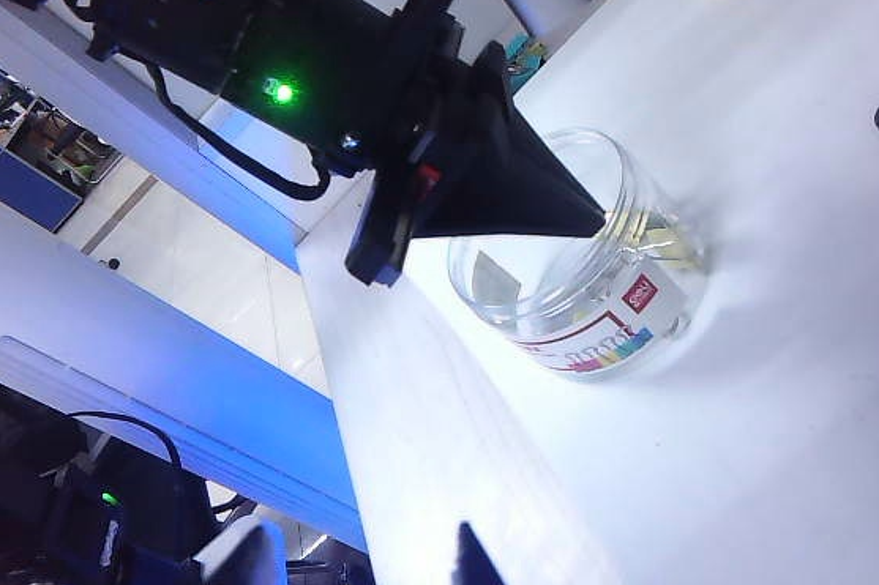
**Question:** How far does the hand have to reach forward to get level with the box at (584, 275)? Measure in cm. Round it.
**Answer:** Along the tool axis, the box at (584, 275) sits beyond the tool tip by 18 cm.

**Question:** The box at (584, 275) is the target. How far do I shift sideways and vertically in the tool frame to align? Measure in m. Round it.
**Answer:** The sideways and vertical offset from the gripper's axis to the box at (584, 275) is 0.07 m right and 0.08 m down.

